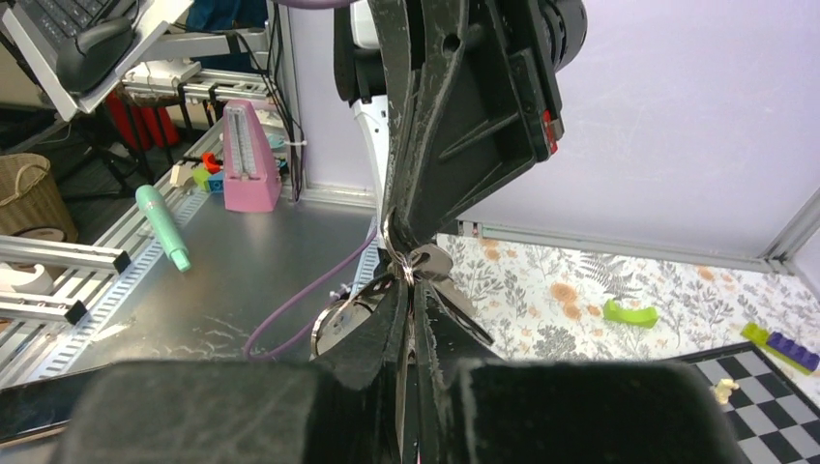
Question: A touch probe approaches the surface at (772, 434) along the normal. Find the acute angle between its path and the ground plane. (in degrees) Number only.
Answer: 89

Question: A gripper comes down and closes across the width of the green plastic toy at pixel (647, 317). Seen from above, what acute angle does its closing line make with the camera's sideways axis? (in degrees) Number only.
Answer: 79

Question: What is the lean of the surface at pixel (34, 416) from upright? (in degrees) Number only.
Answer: 88

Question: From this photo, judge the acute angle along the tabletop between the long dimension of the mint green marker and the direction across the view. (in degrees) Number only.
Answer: 53

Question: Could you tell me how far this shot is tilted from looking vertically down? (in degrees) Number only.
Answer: 49

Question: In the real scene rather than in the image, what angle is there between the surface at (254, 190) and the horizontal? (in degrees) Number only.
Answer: 82

